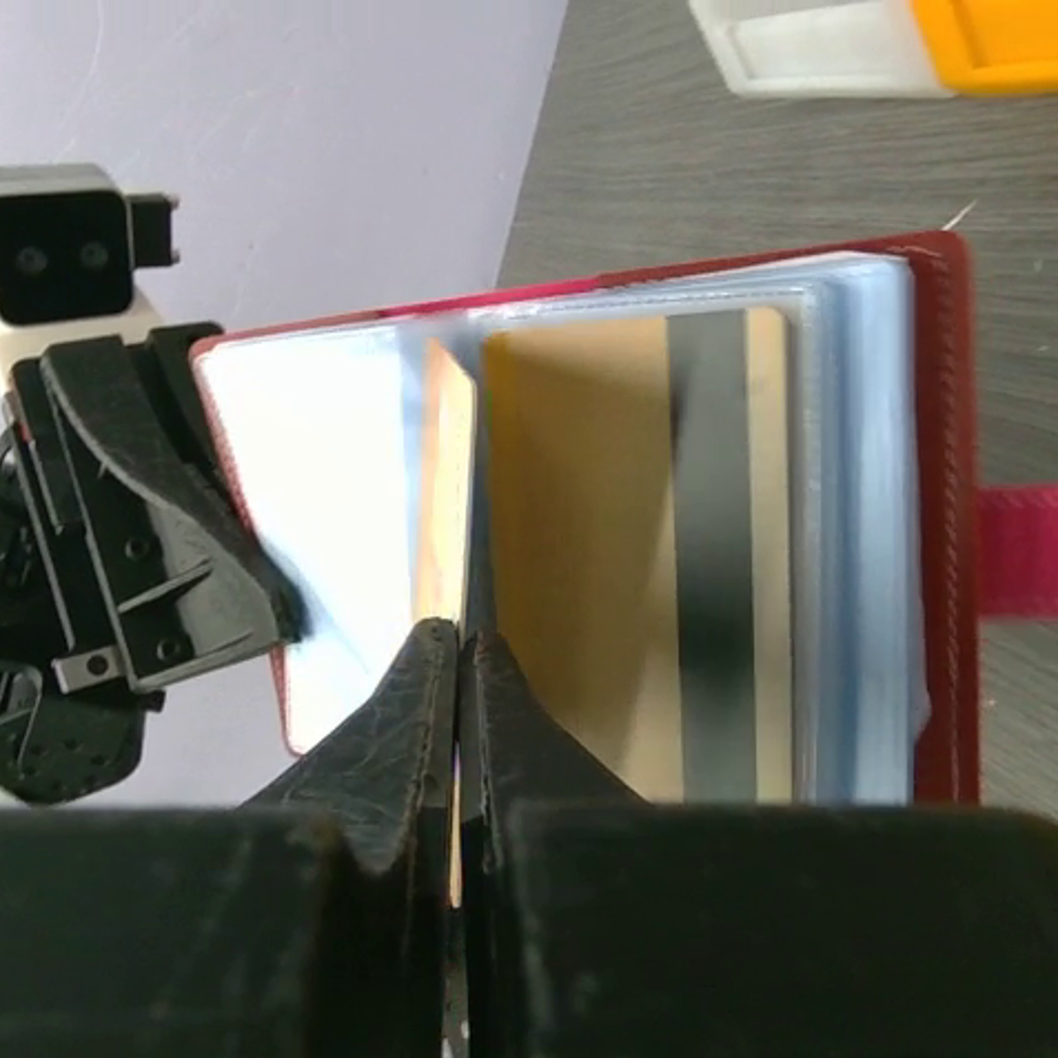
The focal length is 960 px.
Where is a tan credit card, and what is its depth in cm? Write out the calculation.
Pixel: (642, 404)
Edges: (488, 561), (792, 553)
Apparent size = √((792 - 488)² + (561 - 553)²) = 304 px
Real size ≈ 4.6 cm
Distance from the camera = focal length · real size / apparent size = 960 · 4.6 / 304 = 14.5 cm
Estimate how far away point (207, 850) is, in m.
0.03
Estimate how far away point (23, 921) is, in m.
0.03
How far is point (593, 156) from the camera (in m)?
0.56
